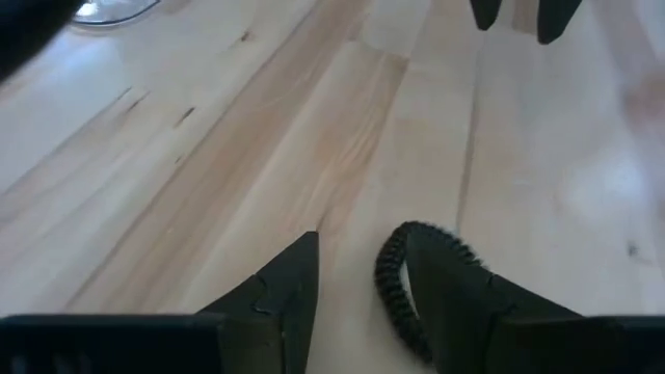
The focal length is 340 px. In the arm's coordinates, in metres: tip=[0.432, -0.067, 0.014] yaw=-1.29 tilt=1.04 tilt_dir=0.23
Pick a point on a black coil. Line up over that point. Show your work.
Black coil: pixel (402, 316)
Spot straight below the gripper: (356, 281)
Gap right in the picture ≈ 0.016 m
Gap up in the picture ≈ -0.014 m
Picture right, in the arm's axes = (cos(yaw), sin(yaw)) = (cos(-1.29), sin(-1.29)) = (0.277, -0.961)
Picture up, in the arm's axes = (-sin(yaw), cos(yaw)) = (0.961, 0.277)
Move = gap right × picture right + gap up × picture up = 0.016 × (0.277, -0.961) + (-0.014) × (0.961, 0.277) = (-0.009, -0.019) m
New position = tip + move = (0.432, -0.067) + (-0.009, -0.019) = (0.423, -0.086) m
Length of the move = √((-0.009)² + (-0.019)²) = 0.021 m
Already lined up (within 0.02 m)? 0.021 ≥ 0.02, so no
